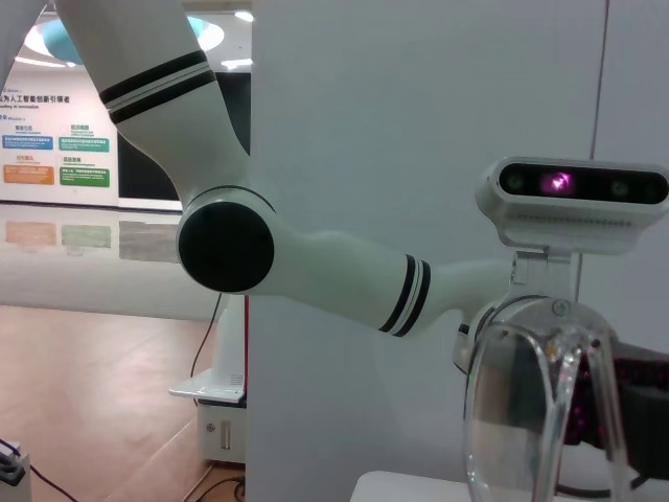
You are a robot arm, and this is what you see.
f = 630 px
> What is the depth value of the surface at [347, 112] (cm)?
about 70.4 cm
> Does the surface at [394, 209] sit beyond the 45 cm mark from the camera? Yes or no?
yes
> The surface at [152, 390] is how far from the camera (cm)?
about 249.4 cm
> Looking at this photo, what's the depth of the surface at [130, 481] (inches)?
about 73.4 in
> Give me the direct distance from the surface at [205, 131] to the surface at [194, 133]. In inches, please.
about 0.3 in
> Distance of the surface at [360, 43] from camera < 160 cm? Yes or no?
yes
